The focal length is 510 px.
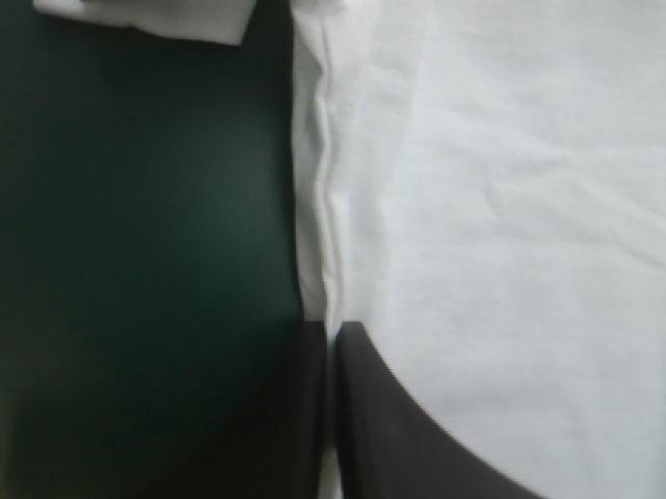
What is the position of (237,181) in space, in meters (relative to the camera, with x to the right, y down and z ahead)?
(-0.022, -0.010, 0.125)

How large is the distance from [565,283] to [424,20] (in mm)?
79

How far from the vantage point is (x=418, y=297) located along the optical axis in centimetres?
12.9

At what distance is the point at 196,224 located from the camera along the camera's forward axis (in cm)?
12.2

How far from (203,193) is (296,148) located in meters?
0.025

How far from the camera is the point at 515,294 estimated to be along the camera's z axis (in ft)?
0.441

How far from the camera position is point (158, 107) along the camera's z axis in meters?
0.123

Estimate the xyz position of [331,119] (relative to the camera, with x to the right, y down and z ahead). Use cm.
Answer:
(0.1, -2.7, 13.0)

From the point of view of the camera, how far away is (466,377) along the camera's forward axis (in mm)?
130

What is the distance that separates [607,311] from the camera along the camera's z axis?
0.139m

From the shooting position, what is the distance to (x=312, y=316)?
0.125 metres

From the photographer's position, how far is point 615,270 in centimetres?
14.0

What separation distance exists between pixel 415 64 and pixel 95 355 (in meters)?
0.105

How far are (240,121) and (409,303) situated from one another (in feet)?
0.202

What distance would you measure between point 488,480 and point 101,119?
10.8cm

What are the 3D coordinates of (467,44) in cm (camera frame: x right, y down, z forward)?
(3.7, -4.9, 14.0)

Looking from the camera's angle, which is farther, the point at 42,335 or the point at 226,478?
the point at 42,335

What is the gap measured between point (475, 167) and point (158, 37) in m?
0.085

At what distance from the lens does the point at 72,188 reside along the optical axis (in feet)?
0.389

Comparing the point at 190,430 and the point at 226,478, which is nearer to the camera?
the point at 226,478

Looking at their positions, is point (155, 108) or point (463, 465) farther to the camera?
point (155, 108)
